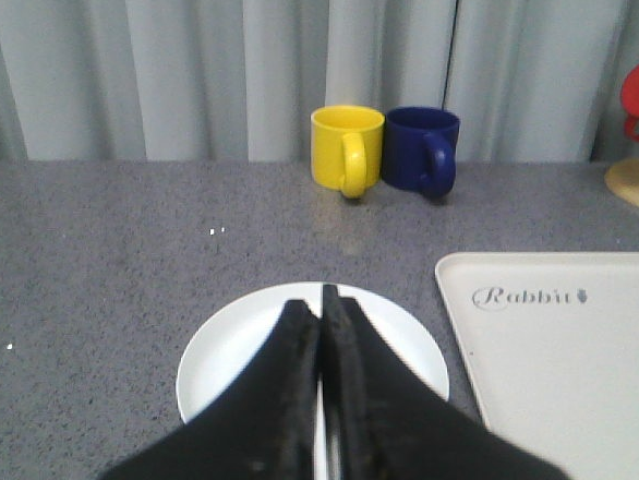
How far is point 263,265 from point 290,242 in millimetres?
46

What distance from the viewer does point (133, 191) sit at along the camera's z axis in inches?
25.38

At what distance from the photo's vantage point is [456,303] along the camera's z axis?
46.2cm

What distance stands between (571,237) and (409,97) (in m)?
0.259

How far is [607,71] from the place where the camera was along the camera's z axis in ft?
2.153

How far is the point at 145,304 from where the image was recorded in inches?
18.32

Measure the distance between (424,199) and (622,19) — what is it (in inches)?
12.09

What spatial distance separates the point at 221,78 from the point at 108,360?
409mm

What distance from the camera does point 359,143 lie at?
0.597 m

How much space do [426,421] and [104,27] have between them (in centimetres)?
71.5

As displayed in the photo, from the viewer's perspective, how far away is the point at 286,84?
66.9cm

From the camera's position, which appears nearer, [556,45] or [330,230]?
[330,230]

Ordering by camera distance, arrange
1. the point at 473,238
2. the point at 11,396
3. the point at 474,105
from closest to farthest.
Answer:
the point at 11,396 < the point at 473,238 < the point at 474,105

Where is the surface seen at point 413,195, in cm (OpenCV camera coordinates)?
(11.3, -5.3, 63.6)

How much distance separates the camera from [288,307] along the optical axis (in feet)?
0.380

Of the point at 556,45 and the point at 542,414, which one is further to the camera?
the point at 556,45

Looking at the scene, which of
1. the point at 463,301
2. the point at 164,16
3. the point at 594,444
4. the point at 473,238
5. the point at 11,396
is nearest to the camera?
the point at 594,444

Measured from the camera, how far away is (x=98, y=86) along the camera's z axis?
2.298 feet

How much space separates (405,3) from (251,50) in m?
0.192

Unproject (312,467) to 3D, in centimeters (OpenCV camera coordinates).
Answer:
(-0.1, 3.2, 7.8)

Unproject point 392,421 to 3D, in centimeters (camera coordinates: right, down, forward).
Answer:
(0.9, 2.4, 7.2)

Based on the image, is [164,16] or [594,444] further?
[164,16]

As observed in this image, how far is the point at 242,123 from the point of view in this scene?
2.340 ft
